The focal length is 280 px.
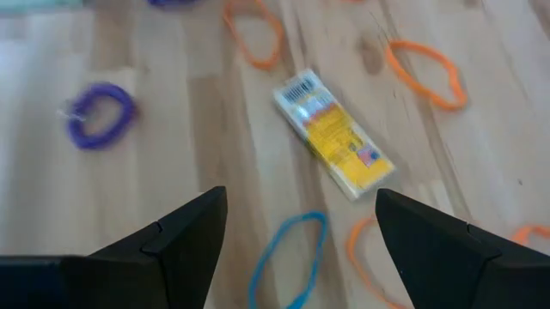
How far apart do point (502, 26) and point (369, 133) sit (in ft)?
0.54

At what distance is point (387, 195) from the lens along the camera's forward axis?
99mm

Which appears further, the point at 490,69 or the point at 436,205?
the point at 490,69

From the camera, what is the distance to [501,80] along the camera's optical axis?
0.23 meters

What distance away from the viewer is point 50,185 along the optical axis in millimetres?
202

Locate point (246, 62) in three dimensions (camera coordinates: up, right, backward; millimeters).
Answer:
(80, -25, -232)

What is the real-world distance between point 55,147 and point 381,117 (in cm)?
25.3

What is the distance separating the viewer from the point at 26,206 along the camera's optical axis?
0.20 meters

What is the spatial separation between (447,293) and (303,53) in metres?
0.21

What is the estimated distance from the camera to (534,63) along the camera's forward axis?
0.758 ft

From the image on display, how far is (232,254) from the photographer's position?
0.615ft

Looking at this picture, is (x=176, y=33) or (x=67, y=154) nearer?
(x=67, y=154)

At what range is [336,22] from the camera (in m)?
0.24

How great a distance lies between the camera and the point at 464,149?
0.684ft

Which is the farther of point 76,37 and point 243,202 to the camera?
point 76,37

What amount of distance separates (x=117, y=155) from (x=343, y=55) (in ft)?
0.65

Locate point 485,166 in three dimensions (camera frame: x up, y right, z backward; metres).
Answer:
(-0.007, 0.156, -0.205)

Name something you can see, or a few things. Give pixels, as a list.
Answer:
- blue band (290,257)
